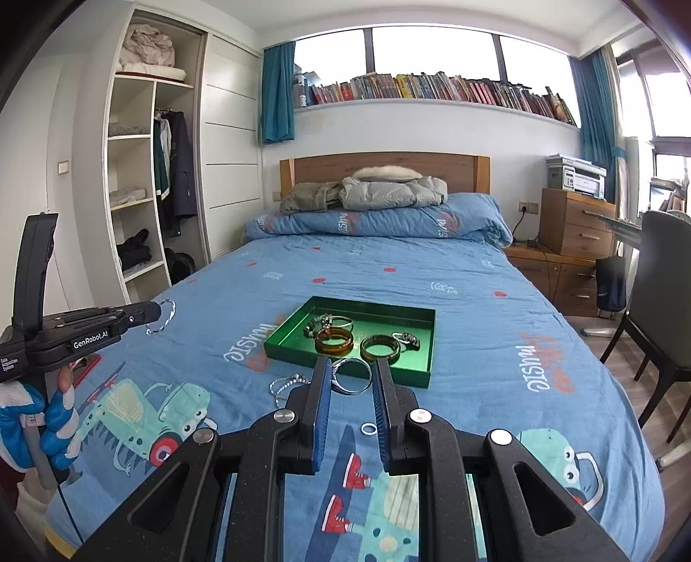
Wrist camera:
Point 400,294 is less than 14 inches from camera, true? Nope
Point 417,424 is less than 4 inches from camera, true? Yep
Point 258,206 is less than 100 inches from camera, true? Yep
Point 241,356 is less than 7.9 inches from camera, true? Nope
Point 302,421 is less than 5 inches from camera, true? Yep
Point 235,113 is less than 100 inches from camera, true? Yep
